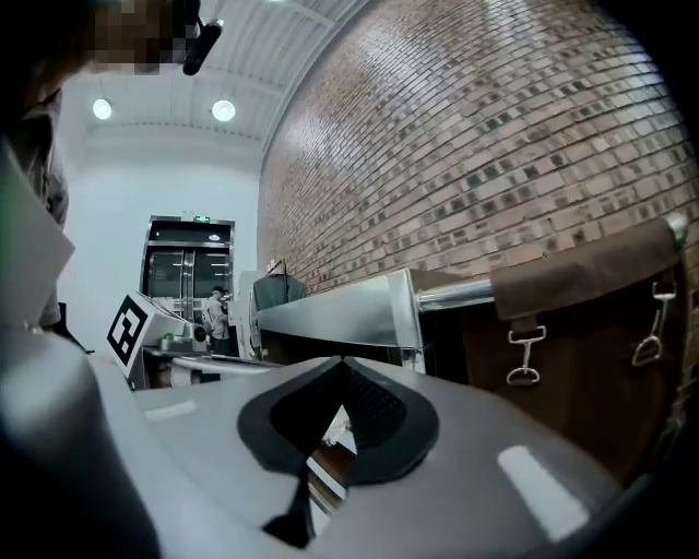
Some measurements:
The straight-line distance between the surface at (271, 201) and the surface at (434, 141) is 2.712m.
The distance separating the surface at (232, 385) and the surface at (295, 317) is roughly 0.313m.
The range from the camera to the surface at (232, 385) is 0.056m.
The surface at (271, 201) lies at roughly 2.574m from the camera.
In the real scene, the surface at (387, 156) and the surface at (493, 193) are separated by 0.568m, point to point.
